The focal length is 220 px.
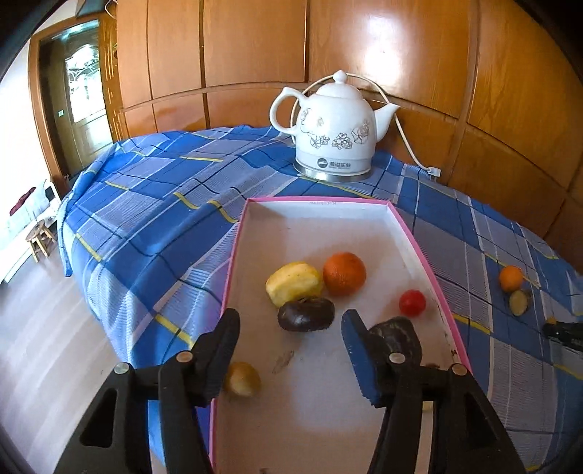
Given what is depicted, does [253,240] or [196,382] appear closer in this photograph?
[196,382]

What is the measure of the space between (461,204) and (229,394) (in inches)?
19.64

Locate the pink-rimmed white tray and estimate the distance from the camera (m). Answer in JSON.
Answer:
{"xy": [419, 252], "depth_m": 0.208}

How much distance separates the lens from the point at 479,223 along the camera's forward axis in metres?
0.316

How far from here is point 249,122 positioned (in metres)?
0.602

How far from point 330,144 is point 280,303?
10.54 inches

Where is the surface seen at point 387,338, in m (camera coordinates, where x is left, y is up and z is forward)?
(-0.068, -0.058, 0.138)

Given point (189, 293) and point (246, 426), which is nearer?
point (246, 426)

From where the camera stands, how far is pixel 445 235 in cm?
27.8

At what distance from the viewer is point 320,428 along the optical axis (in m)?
0.121

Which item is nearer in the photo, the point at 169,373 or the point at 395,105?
the point at 169,373

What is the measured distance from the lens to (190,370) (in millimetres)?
69

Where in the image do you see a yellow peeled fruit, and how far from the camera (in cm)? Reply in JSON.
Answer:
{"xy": [294, 283], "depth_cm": 18.7}

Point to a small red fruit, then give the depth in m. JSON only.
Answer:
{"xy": [412, 303], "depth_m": 0.174}

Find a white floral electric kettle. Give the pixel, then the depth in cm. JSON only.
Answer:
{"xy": [333, 128], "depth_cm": 30.8}

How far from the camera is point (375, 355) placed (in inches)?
2.99

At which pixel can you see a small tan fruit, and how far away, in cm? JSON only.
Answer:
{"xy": [242, 379], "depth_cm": 12.7}

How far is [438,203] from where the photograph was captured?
342mm

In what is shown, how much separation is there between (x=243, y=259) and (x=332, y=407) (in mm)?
159

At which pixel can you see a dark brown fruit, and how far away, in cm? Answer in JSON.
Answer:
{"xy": [306, 314], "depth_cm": 15.6}

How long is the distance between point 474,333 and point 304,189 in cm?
31.3

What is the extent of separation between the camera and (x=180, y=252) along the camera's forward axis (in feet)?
0.743

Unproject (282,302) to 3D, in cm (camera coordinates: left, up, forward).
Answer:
(0.6, -4.1, 18.8)
